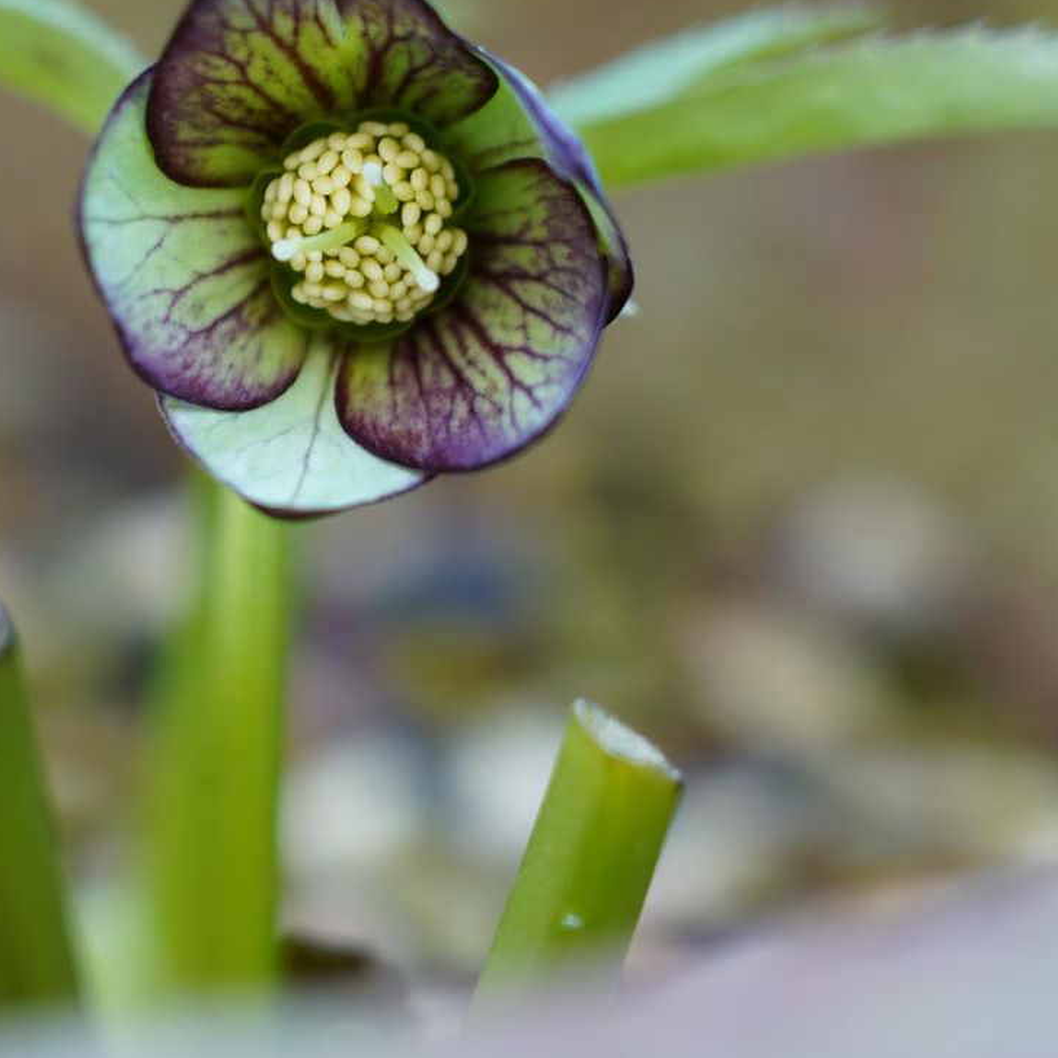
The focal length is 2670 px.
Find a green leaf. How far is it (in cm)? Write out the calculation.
Location: (710, 54)
Edges: (553, 104), (881, 2)
Apparent span = √((881 − 553)² + (104 − 2)²) = 343 px
True span ≈ 3.4 cm
Distance = focal length × true span / apparent span = 2670 × 3.4 / 343 = 26.5 cm
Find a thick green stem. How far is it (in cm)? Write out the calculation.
Location: (223, 760)
Edges: (205, 991), (240, 498)
Apparent span = √((240 − 205)² + (991 − 498)²) = 494 px
True span ≈ 4.9 cm
Distance = focal length × true span / apparent span = 2670 × 4.9 / 494 = 26.5 cm
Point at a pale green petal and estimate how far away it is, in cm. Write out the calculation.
Location: (291, 446)
Edges: (165, 415), (424, 478)
Apparent span = √((424 − 165)² + (478 − 415)²) = 267 px
True span ≈ 2.3 cm
Distance = focal length × true span / apparent span = 2670 × 2.3 / 267 = 23.0 cm
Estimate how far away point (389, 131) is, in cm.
24.3
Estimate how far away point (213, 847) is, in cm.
27.0
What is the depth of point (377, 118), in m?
0.24
